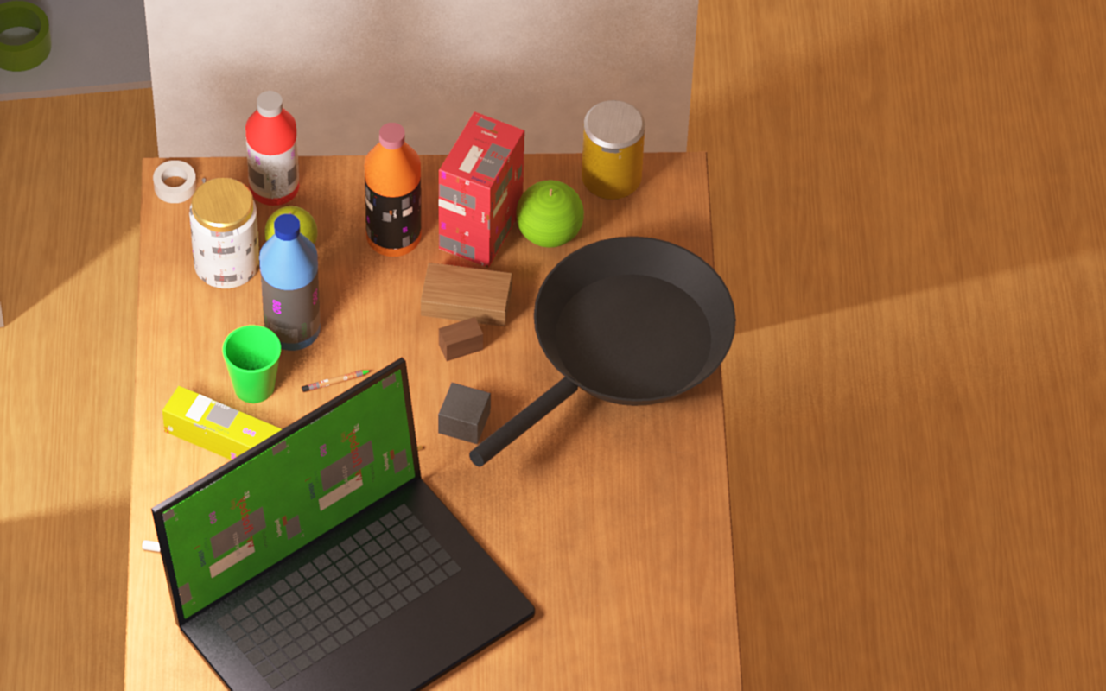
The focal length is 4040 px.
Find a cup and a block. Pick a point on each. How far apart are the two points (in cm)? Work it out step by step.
Cup: pixel (252, 362), depth ≈ 475.9 cm
Block: pixel (460, 339), depth ≈ 476.8 cm
Offset in the image plane ≈ 24.7 cm
Depth offset = 476.8 − 475.9 = 0.9 cm
Distance = √(offset in the image plane² + depth offset²) = √(24.7² + 0.9²) = 24.7 cm
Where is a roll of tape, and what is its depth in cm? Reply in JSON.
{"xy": [174, 171], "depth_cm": 493.0}
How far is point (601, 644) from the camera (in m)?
4.570
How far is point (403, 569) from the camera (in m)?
4.606
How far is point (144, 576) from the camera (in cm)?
460.8
